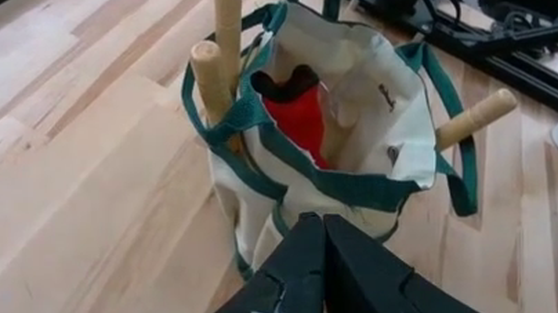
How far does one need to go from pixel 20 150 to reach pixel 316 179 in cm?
26.2

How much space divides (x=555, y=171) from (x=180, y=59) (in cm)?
50.6

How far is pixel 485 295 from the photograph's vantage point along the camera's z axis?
16.86 inches

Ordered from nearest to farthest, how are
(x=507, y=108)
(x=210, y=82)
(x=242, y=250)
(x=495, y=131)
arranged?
(x=210, y=82) → (x=507, y=108) → (x=242, y=250) → (x=495, y=131)

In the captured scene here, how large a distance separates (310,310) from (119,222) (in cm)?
32.4

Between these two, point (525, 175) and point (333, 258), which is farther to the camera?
point (525, 175)

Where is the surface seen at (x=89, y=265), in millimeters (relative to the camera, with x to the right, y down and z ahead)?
(-141, 81, 329)

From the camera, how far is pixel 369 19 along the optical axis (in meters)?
0.675

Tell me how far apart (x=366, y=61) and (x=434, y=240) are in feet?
0.653

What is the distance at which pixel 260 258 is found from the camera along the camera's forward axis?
0.332 metres

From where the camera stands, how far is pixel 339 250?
0.084 meters

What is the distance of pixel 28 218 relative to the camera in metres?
0.336

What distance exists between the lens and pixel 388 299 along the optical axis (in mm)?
65

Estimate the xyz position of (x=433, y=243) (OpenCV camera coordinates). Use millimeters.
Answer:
(155, 87, 447)

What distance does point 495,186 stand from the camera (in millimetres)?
532

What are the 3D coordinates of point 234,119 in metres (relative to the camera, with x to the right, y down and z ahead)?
(-0.026, -0.021, 0.260)

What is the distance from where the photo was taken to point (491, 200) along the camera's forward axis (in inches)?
20.26

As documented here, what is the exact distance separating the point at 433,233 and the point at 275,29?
27.0 centimetres

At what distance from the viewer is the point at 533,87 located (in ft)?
2.266

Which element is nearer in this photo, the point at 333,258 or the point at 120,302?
the point at 333,258

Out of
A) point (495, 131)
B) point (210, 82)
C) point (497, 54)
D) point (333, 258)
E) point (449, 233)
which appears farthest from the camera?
point (497, 54)

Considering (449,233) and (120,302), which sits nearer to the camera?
(120,302)

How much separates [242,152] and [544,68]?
2.142 ft
